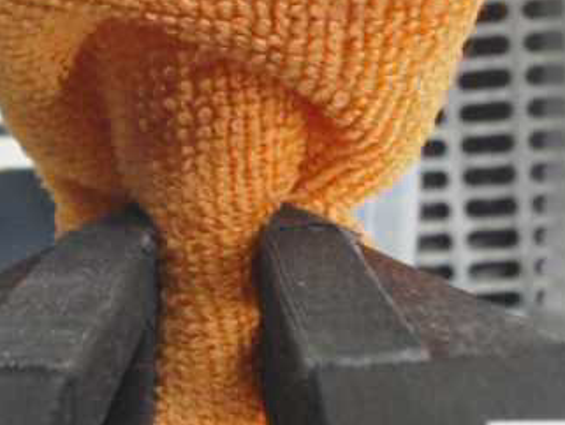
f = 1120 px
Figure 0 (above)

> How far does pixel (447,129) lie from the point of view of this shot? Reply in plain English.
That's 497 mm.
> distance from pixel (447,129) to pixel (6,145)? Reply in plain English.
roughly 213 mm
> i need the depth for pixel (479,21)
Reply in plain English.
Its depth is about 489 mm.
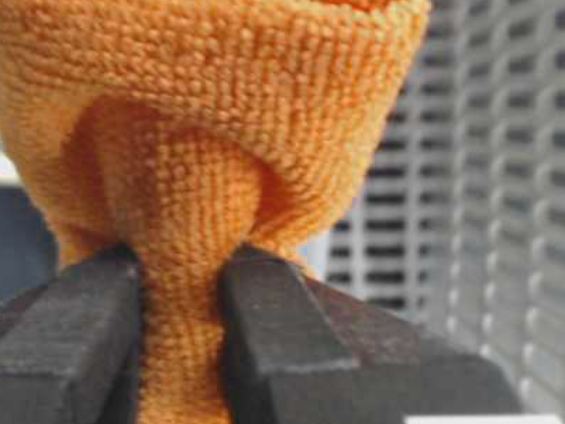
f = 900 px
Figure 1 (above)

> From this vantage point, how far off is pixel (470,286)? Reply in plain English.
Looks like 463 mm.
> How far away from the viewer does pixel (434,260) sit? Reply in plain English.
The depth is 496 mm.
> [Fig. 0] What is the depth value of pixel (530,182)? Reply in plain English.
Roughly 502 mm.
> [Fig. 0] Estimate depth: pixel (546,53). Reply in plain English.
Depth: 483 mm.
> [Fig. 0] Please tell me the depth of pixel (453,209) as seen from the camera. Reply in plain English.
I'd say 504 mm.
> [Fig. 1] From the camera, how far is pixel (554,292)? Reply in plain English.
Depth: 392 mm.
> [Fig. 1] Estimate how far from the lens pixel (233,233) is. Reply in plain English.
Around 133 mm.
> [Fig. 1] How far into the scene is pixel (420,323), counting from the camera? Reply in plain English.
Pixel (420,323) sits about 503 mm away.
